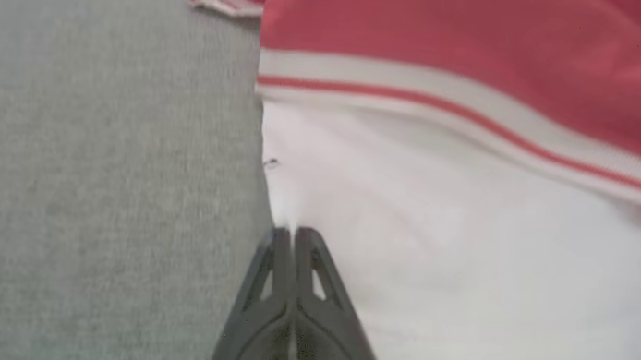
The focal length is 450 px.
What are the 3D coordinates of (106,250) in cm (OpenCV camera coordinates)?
(-6.0, 2.0, 12.2)

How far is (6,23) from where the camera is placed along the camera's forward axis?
7.81 inches

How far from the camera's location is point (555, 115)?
15.7cm

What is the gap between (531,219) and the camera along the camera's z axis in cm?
14.6

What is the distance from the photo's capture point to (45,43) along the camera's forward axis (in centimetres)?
18.9

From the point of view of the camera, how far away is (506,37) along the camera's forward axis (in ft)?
0.49

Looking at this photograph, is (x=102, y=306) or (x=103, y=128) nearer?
(x=102, y=306)

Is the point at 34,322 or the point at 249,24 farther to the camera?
the point at 249,24

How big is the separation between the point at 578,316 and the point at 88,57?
197 millimetres

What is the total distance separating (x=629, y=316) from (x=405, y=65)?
0.331 ft

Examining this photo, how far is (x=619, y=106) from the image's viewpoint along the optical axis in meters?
0.15

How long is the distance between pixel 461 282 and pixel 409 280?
1.5cm

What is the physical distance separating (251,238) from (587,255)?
0.10 metres

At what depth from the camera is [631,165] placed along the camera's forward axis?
0.15 metres

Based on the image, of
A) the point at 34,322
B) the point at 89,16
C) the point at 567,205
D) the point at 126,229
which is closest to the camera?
the point at 34,322

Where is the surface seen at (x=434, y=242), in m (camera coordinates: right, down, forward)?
(0.034, 0.019, 0.136)

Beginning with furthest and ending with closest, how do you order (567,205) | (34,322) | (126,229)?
1. (567,205)
2. (126,229)
3. (34,322)

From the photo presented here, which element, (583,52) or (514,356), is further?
(583,52)

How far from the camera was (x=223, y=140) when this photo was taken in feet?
0.52

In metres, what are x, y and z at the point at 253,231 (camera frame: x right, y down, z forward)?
(-0.020, 0.015, 0.133)

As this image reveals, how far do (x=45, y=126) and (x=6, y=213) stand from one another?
39 mm

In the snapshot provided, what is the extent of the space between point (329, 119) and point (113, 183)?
7.7 centimetres

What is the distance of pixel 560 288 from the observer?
0.13 metres
